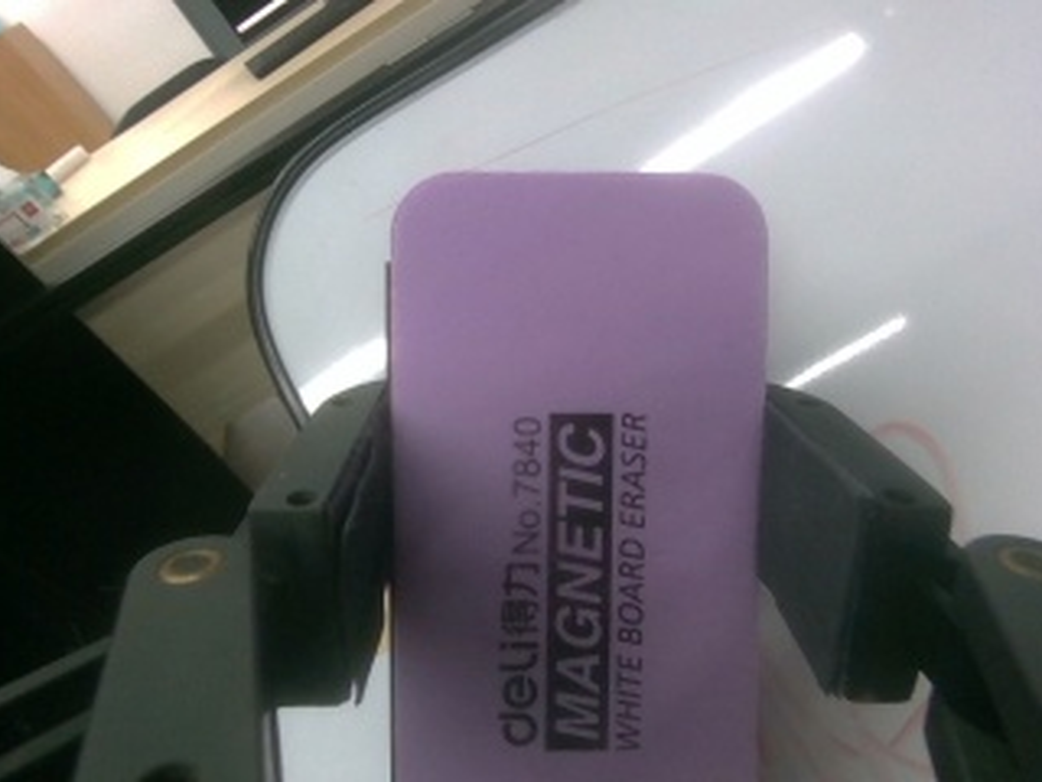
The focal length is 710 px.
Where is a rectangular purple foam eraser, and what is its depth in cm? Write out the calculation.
Position in the image: (581, 278)
Edges: (395, 477), (757, 477)
Span in pixels = 757 - 395 = 362 px
Physical span ~ 4.5 cm
Distance = focal length * physical span / span in pixels = 710 * 4.5 / 362 = 8.8 cm
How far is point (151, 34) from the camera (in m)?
3.93
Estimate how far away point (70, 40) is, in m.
3.81
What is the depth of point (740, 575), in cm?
8.9
